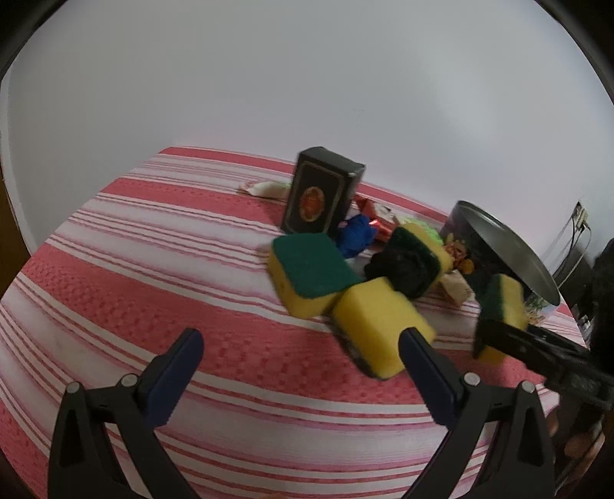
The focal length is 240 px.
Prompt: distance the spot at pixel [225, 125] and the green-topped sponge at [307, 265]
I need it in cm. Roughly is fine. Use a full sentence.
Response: The green-topped sponge at [307, 265] lies at a distance from the spot at pixel [225, 125] of about 38 centimeters.

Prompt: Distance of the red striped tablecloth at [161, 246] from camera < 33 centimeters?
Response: Yes.

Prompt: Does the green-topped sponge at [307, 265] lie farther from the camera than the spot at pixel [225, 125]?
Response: No.

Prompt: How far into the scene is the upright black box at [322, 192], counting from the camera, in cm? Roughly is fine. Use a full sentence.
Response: From where the picture was taken, the upright black box at [322, 192] is about 20 centimeters away.

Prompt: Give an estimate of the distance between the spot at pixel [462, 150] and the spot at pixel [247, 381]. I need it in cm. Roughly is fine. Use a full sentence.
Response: The distance of the spot at pixel [462, 150] from the spot at pixel [247, 381] is about 56 centimeters.

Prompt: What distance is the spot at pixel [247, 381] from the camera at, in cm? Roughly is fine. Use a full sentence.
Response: The photo places the spot at pixel [247, 381] at a depth of 13 centimeters.

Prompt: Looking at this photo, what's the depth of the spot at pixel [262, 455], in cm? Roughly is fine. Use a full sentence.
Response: The z-distance from the camera to the spot at pixel [262, 455] is 9 centimeters.

